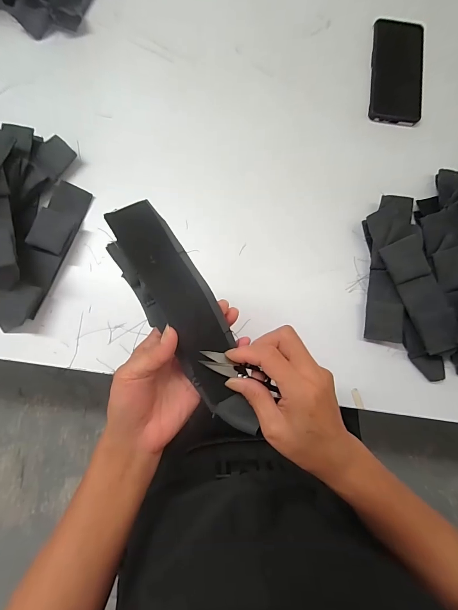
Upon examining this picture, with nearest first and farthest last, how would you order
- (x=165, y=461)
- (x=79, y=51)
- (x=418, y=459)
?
(x=165, y=461)
(x=79, y=51)
(x=418, y=459)

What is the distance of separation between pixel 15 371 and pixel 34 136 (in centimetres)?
100.2

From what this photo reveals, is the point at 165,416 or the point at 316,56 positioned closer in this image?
the point at 165,416

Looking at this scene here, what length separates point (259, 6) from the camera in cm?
48.7

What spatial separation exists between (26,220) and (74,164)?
0.335ft

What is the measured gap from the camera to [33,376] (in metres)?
1.142

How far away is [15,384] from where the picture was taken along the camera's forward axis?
1.139m

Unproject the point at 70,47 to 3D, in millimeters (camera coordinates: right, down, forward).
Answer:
(-232, -377, 458)

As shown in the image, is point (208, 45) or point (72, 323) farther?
point (208, 45)

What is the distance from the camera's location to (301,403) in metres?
0.221

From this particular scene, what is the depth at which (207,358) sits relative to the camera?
262mm

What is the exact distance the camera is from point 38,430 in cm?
114.3

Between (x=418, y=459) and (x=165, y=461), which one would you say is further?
(x=418, y=459)

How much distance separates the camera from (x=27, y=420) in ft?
3.742

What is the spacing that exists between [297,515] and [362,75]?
600 mm

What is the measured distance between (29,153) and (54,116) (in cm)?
7.3

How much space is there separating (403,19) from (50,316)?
70.5cm

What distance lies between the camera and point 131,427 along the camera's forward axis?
24.7cm

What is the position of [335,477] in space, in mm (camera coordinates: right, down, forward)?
(81, 132, 239)

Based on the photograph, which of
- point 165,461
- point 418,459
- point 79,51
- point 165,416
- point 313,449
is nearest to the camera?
point 313,449

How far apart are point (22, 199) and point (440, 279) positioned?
0.546 m

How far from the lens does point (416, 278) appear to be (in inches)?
15.94

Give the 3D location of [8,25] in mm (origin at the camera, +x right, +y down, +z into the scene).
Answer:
(-322, -409, 457)
